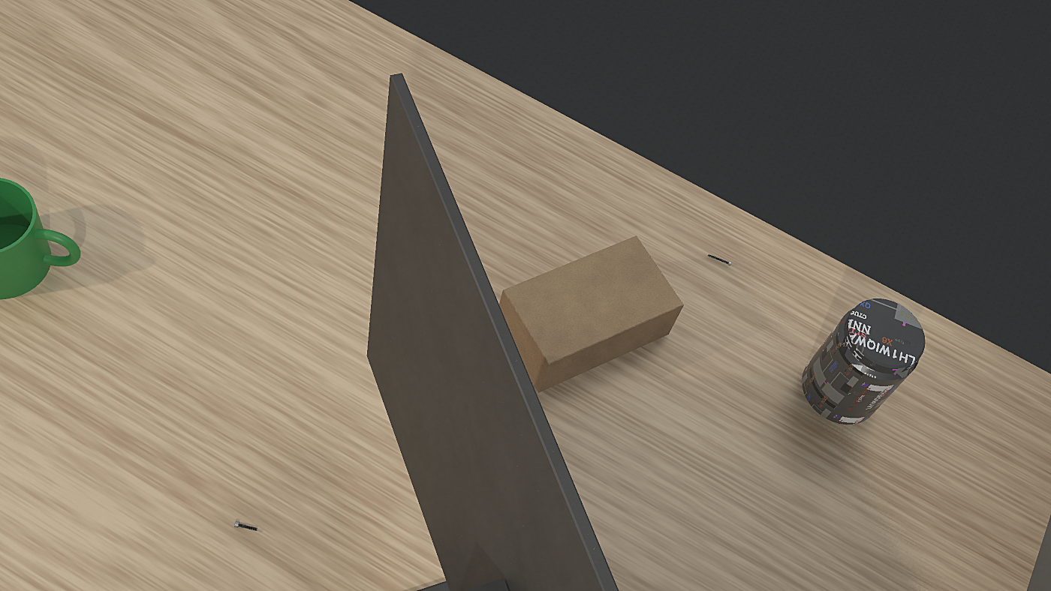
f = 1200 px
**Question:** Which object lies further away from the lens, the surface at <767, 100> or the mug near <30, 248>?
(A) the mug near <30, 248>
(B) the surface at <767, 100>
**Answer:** (B)

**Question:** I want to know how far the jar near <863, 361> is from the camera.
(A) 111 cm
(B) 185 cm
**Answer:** (A)

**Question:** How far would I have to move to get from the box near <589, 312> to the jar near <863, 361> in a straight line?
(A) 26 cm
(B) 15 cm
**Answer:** (A)

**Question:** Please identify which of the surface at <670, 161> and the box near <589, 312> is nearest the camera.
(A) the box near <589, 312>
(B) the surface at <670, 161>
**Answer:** (A)

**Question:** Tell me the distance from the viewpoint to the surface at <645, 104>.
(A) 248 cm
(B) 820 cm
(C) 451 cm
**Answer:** (A)

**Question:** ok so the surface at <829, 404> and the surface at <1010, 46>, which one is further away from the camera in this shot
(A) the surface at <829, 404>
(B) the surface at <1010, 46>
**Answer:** (B)

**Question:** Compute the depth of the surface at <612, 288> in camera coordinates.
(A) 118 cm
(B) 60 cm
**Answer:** (A)

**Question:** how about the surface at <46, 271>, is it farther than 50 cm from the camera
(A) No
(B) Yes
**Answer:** (B)

